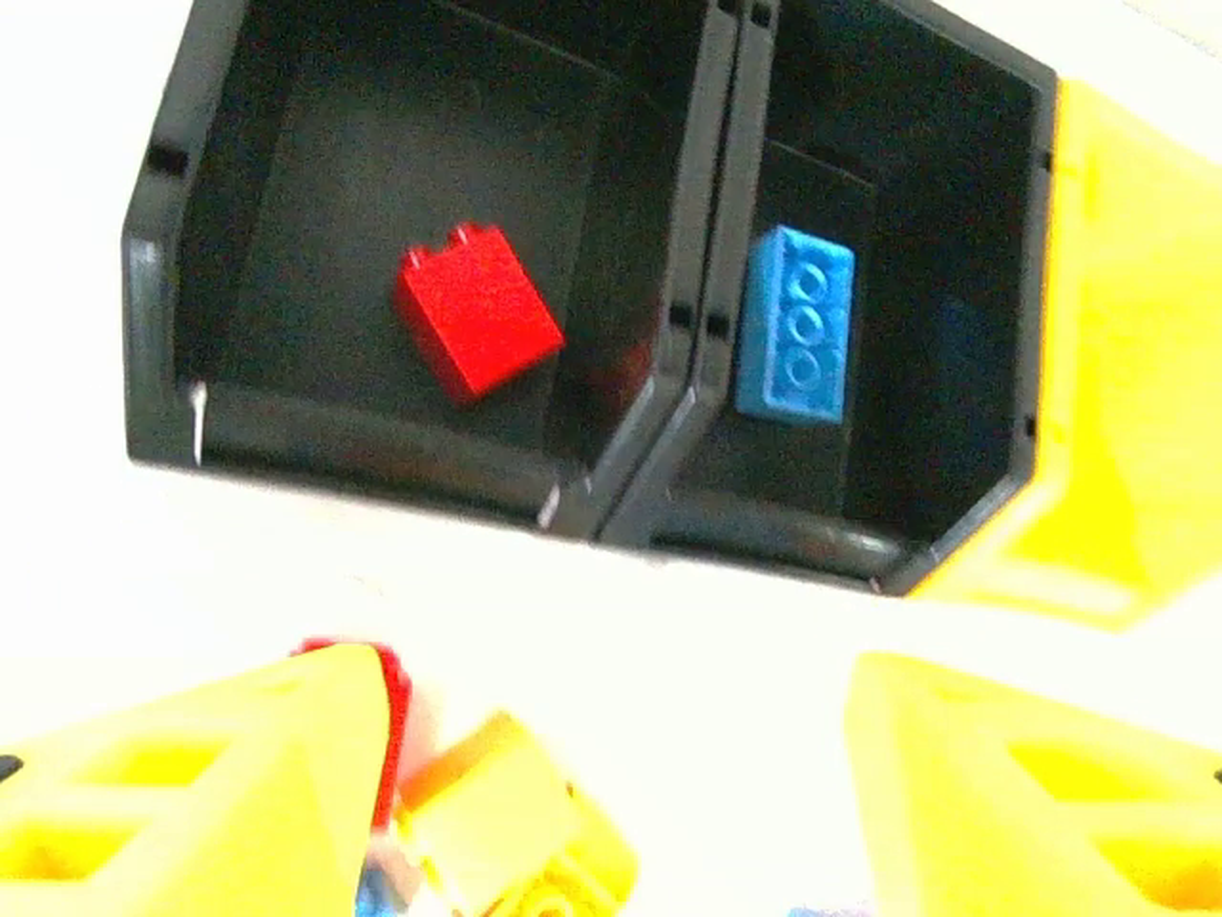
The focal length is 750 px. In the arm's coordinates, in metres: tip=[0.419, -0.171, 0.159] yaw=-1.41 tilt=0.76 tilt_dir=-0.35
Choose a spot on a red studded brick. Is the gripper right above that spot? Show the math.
Red studded brick: pixel (478, 312)
Going straight down, the gripper lands at: (419, 606)
Error right in the image ≈ 0.008 m
Error up in the image ≈ 0.084 m
Image right, in the arm's axes = (cos(yaw), sin(yaw)) = (cos(-1.41), sin(-1.41)) = (0.160, -0.987)
Image up, in the arm's axes = (-sin(yaw), cos(yaw)) = (0.987, 0.160)
Move = error right * image right + error up * image up = 0.008 * (0.160, -0.987) + 0.084 * (0.987, 0.160) = (0.084, 0.006) m
Goal = tip + move = (0.419, -0.171) + (0.084, 0.006) = (0.503, -0.165) m
Distance to move = sqrt(0.084^2 + 0.006^2) = 0.084 m
Lined up (within 0.02 m)? 0.084 >= 0.02, so no
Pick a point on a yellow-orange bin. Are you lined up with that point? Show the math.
Yellow-orange bin: pixel (1127, 383)
Going straight down, the gripper lands at: (419, 606)
Error right in the image ≈ 0.280 m
Error up in the image ≈ 0.088 m
Image right, in the arm's axes = (cos(yaw), sin(yaw)) = (cos(-1.41), sin(-1.41)) = (0.160, -0.987)
Image up, in the arm's axes = (-sin(yaw), cos(yaw)) = (0.987, 0.160)
Move = error right * image right + error up * image up = 0.280 * (0.160, -0.987) + 0.088 * (0.987, 0.160) = (0.132, -0.262) m
Goal = tip + move = (0.419, -0.171) + (0.132, -0.262) = (0.551, -0.433) m
Distance to move = sqrt(0.132^2 + (-0.262)^2) = 0.293 m
Lined up (within 0.02 m)? 0.293 >= 0.02, so no
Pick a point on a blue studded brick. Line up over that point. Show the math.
Blue studded brick: pixel (797, 321)
Going straight down, the gripper lands at: (419, 606)
Error right in the image ≈ 0.125 m
Error up in the image ≈ 0.099 m
Image right, in the arm's axes = (cos(yaw), sin(yaw)) = (cos(-1.41), sin(-1.41)) = (0.160, -0.987)
Image up, in the arm's axes = (-sin(yaw), cos(yaw)) = (0.987, 0.160)
Move = error right * image right + error up * image up = 0.125 * (0.160, -0.987) + 0.099 * (0.987, 0.160) = (0.118, -0.108) m
Goal = tip + move = (0.419, -0.171) + (0.118, -0.108) = (0.537, -0.279) m
Distance to move = sqrt(0.118^2 + (-0.108)^2) = 0.160 m
Lined up before moving (within 0.02 m)? 0.160 >= 0.02, so no
